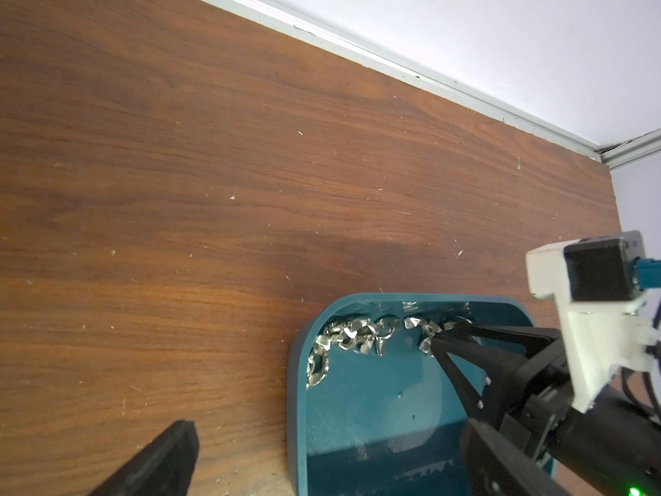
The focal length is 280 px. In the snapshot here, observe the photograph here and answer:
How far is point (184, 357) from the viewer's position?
19.3cm

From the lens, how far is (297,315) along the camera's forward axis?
235 mm

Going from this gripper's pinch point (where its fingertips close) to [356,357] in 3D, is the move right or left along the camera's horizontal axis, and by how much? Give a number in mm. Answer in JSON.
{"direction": "right", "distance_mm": 25}

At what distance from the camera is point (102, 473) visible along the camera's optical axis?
0.16 meters

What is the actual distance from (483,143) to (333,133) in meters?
0.25

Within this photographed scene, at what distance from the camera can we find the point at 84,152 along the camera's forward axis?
199 millimetres

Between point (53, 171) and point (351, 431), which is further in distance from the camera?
point (351, 431)

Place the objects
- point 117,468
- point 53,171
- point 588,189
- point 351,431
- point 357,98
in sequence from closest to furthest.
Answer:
point 117,468, point 53,171, point 351,431, point 357,98, point 588,189

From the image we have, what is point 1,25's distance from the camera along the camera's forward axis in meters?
0.20

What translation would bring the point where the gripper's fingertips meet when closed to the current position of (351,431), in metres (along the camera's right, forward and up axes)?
(0.019, 0.135, -0.088)

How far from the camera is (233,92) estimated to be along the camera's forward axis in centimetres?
26.1

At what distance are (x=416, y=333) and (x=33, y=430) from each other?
0.29 m

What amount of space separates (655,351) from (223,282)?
26.9 cm

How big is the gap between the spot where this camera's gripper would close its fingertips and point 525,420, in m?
0.14

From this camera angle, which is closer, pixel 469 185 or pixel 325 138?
pixel 325 138

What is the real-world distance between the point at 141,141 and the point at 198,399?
18.6 cm

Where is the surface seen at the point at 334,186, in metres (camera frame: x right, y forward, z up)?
(0.003, 0.284, 0.056)

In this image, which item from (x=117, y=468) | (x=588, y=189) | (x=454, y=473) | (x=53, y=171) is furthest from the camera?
(x=588, y=189)

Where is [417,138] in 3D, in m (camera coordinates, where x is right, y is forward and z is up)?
(0.107, 0.356, 0.125)

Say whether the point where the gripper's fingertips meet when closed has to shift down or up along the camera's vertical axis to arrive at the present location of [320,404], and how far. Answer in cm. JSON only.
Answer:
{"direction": "down", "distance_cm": 6.3}

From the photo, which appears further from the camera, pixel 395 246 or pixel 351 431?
pixel 395 246

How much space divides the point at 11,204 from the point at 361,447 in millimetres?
298

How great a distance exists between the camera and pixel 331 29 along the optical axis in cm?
33.4

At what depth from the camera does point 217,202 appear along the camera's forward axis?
230 mm

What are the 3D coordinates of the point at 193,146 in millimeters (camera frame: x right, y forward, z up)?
(-113, 233, 77)

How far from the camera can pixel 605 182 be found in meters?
0.58

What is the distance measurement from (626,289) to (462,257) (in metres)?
0.20
